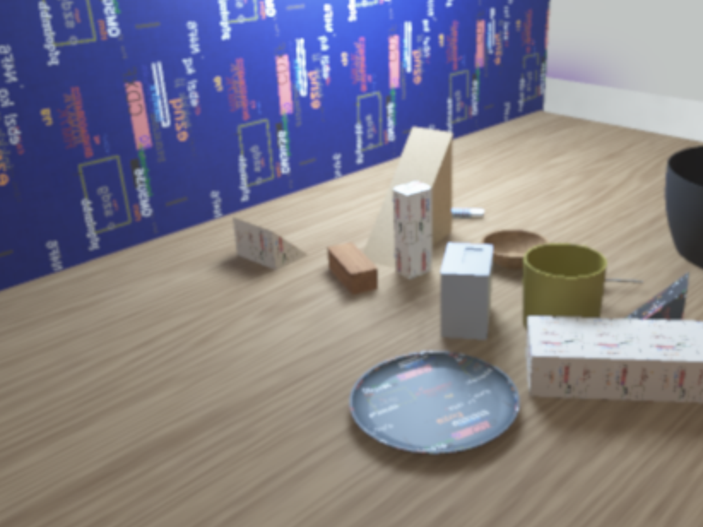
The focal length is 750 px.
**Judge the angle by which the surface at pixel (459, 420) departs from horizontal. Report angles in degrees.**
0

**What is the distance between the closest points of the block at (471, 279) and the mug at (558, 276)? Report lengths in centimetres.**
3

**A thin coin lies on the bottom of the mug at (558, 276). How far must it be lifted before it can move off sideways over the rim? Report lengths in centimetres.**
7

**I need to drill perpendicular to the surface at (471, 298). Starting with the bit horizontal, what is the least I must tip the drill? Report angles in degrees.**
0

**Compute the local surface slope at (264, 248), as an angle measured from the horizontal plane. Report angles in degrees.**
90

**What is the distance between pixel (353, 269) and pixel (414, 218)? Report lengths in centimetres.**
10

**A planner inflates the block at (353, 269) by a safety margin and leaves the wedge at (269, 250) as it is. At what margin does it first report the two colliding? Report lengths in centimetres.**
5

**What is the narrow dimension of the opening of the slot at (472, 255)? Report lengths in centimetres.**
2

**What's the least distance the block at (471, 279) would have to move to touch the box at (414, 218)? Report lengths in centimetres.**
8

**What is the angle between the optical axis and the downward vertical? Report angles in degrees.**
65

